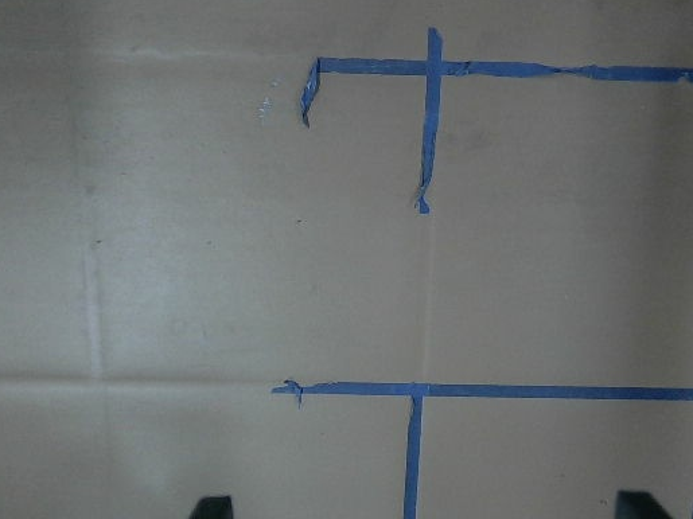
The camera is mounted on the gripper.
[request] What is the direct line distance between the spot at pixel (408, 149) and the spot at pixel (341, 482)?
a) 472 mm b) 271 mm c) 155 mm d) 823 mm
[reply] b)
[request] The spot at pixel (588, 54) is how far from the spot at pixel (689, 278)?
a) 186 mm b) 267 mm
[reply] a)
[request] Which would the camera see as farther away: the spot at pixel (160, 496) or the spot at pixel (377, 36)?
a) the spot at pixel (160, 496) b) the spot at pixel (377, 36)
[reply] a)
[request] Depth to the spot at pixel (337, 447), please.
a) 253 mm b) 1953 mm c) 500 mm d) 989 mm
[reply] c)
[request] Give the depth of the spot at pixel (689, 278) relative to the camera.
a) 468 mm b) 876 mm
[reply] a)
